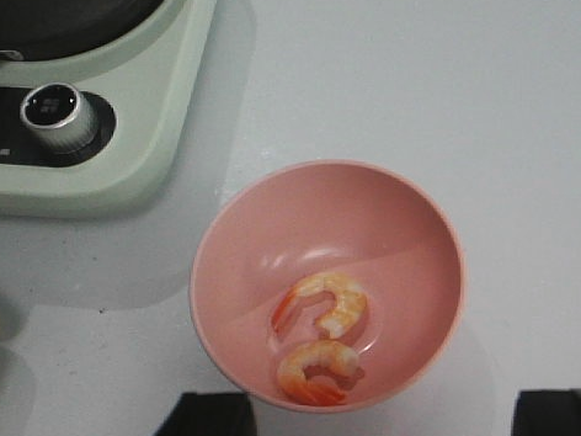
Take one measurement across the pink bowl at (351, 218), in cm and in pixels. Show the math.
Real size ~ 13.3 cm
Opposite edges: (191, 286), (463, 286)
Size in the image = 463 - 191 = 272 px
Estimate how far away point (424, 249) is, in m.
0.329
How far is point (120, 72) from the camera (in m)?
0.354
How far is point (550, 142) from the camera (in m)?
0.404
